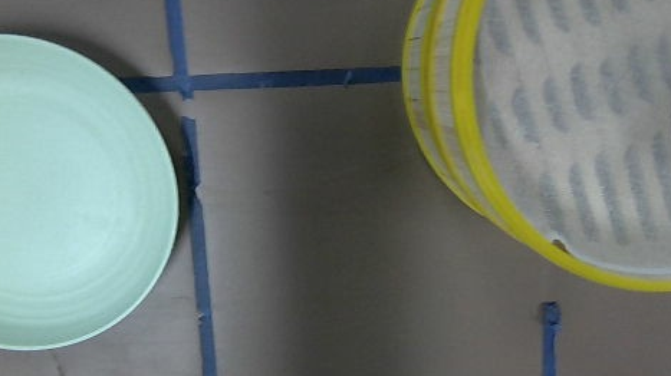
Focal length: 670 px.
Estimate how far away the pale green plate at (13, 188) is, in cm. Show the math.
Actual size: about 19.8 cm
Edges: (13, 36), (13, 348)
Size in the image = 348 - 36 = 312 px
Depth = focal length * actual size / size in the image = 670 * 19.8 / 312 = 42.5 cm
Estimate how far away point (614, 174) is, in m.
0.358
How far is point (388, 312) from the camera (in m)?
0.467
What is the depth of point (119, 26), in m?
0.421
